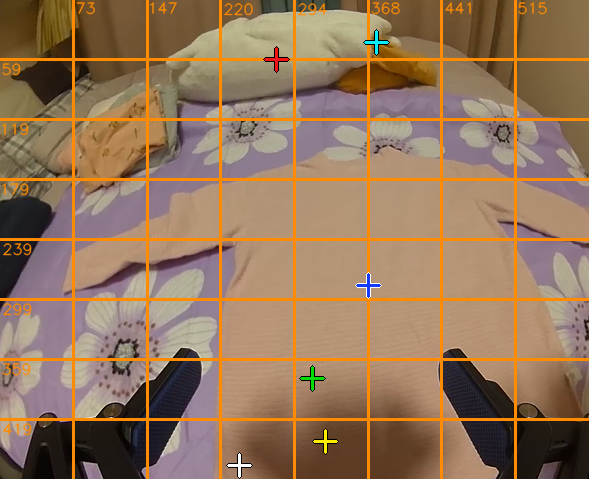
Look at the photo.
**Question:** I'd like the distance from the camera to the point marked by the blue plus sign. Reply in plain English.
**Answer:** 11.6 in, roughly.

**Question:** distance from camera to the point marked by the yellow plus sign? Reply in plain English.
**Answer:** Looks like 7.6 in.

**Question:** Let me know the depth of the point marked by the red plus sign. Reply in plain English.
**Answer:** About 19.7 in from the camera.

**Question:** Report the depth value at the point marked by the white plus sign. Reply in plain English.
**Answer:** Estimated at 7.2 in.

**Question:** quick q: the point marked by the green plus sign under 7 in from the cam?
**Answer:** no

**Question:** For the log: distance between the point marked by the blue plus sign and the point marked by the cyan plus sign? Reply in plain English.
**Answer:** Best guess: 19.2 in.

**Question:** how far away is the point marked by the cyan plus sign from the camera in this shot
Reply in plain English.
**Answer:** Estimated at 17.9 in.

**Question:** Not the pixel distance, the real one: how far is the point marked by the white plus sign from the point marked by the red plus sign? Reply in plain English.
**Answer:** Somewhere around 25.6 in.

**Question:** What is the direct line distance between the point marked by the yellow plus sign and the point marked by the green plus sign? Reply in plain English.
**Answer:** Close to 2.4 in.

